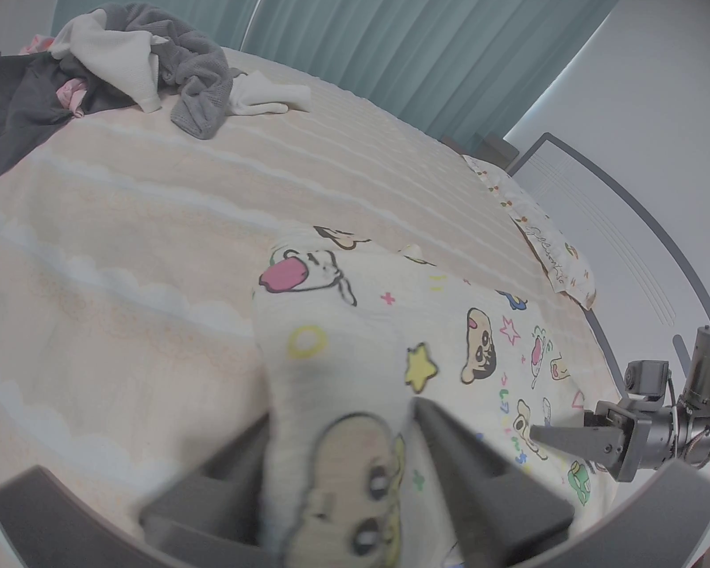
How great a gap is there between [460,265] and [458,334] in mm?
149

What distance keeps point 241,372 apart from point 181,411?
0.032m

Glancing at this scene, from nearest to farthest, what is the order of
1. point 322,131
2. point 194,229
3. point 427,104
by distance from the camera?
1. point 194,229
2. point 322,131
3. point 427,104

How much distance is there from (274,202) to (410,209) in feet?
0.583

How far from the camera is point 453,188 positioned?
49.3cm

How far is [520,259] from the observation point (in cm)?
44.5

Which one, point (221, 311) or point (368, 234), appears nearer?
point (221, 311)

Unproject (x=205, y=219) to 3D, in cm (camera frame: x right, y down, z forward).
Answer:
(-9.8, -4.2, 13.1)

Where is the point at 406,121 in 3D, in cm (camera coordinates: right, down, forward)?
(31.0, -99.0, 120.1)

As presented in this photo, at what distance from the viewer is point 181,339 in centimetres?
8.9

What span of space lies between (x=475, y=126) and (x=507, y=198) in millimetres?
956

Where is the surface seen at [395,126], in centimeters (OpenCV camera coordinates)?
(13.6, -52.8, 67.4)

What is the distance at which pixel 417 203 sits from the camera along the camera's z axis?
1.011ft

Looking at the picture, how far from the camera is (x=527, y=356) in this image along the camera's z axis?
172 millimetres

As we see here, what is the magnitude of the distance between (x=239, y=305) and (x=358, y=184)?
20.4cm

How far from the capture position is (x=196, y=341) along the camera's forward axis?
92mm

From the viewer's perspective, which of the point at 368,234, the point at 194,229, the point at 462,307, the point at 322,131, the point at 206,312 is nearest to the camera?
the point at 206,312

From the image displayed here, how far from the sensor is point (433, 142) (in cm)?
89.0

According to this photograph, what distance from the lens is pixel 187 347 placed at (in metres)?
0.088

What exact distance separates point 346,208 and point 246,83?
0.882 feet

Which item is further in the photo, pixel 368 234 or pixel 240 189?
pixel 368 234

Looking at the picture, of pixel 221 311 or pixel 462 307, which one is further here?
pixel 462 307

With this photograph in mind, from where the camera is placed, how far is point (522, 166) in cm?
106.1
